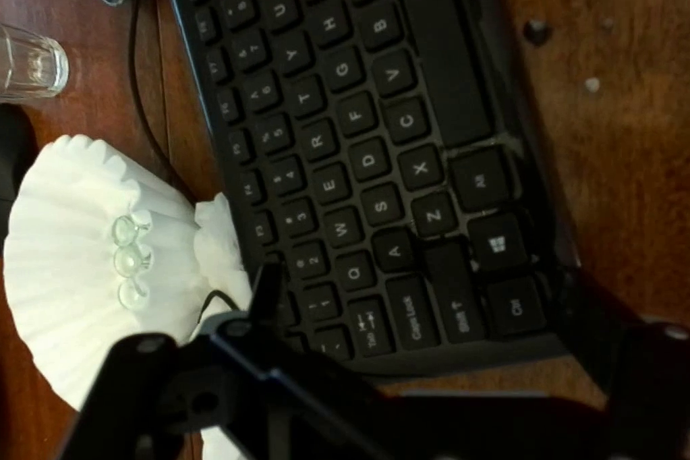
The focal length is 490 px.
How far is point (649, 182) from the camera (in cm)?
17.1
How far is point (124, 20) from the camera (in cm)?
28.0
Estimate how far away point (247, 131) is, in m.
0.220
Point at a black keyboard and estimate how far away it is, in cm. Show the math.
Pixel: (359, 80)
Endpoints: (231, 206), (535, 122)
Apparent size = sqrt((535 - 231)^2 + (206 - 122)^2) = 315 px
Real size: about 13.0 cm
Distance from the camera = focal length * real size / apparent size = 490 * 13.0 / 315 = 20.2 cm
